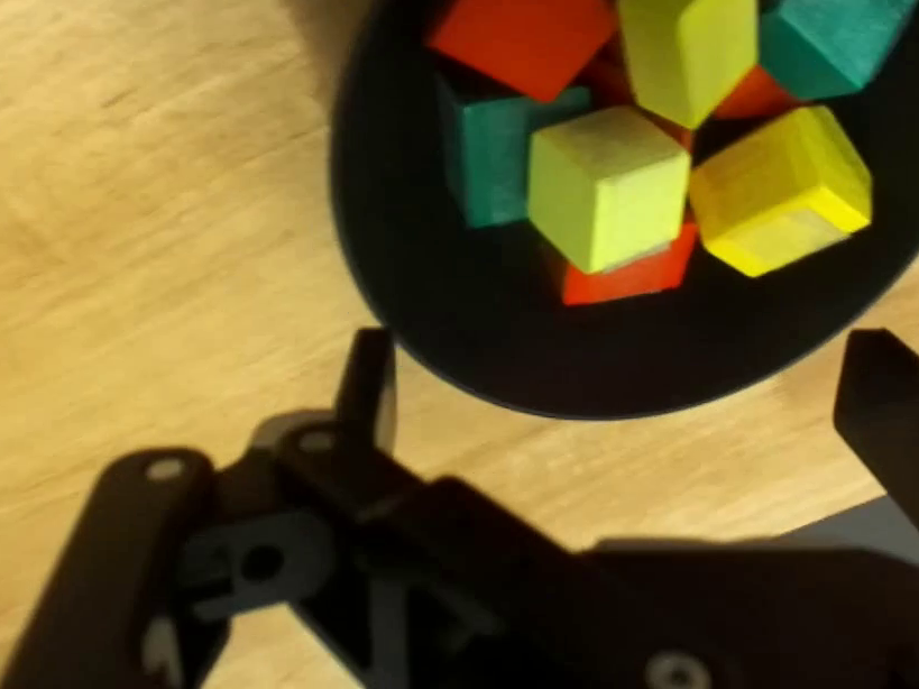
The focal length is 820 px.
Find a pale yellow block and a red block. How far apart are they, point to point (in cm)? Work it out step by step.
Pale yellow block: at (608, 190), depth ~ 21.1 cm
Red block: at (530, 17), depth ~ 19.6 cm
Offset in the image plane ~ 4.5 cm
Depth offset = 21.1 - 19.6 = 1.5 cm
Straight-line distance = sqrt(offset in the image plane**2 + depth offset**2) = sqrt(4.5**2 + 1.5**2) = 4.7 cm
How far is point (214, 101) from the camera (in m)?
0.244
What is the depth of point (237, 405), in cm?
31.5
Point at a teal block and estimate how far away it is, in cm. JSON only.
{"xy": [846, 5], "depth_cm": 20.3}
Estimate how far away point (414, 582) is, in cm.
9.0
